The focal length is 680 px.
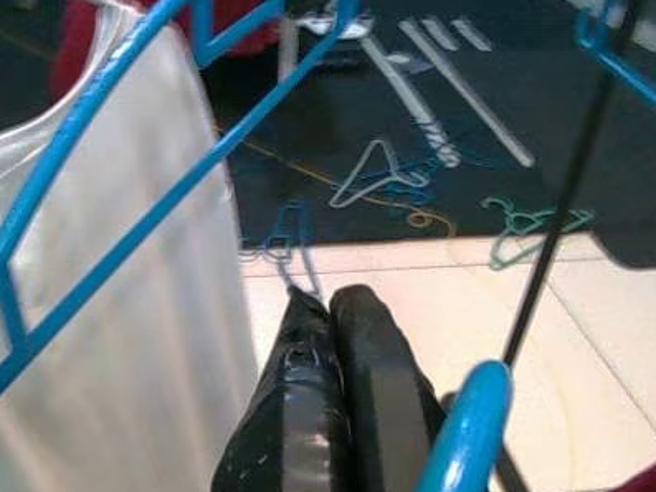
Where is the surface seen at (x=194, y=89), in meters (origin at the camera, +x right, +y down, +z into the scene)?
(-0.082, -0.095, 0.402)

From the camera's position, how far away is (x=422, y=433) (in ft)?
0.230

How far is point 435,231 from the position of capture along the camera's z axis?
1.425 meters

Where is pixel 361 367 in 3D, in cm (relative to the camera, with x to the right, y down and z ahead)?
(0.4, 1.4, 7.8)

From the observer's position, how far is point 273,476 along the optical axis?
2.64 inches

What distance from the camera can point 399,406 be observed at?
72 mm

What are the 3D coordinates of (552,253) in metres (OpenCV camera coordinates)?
(0.256, 0.009, 0.802)

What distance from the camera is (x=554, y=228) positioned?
788 mm

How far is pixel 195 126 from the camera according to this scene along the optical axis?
40.5 centimetres

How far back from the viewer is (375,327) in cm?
8.5

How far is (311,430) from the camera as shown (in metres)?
0.071

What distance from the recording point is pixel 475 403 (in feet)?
0.215
